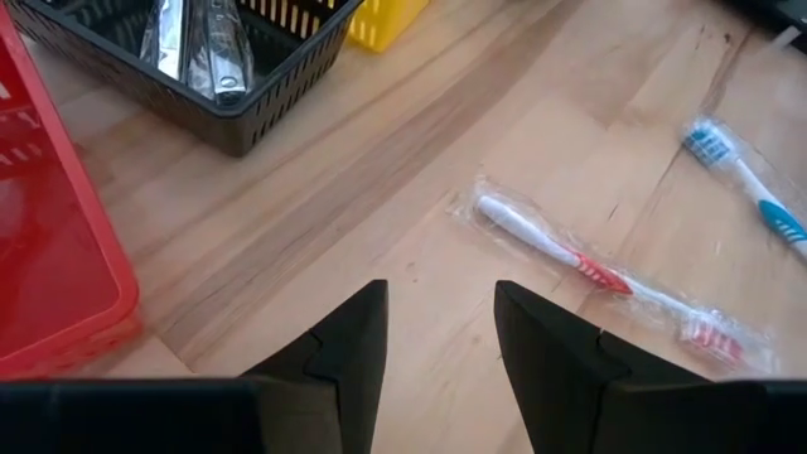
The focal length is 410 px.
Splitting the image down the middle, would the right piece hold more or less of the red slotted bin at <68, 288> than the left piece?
less
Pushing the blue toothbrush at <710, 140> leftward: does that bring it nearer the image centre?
yes
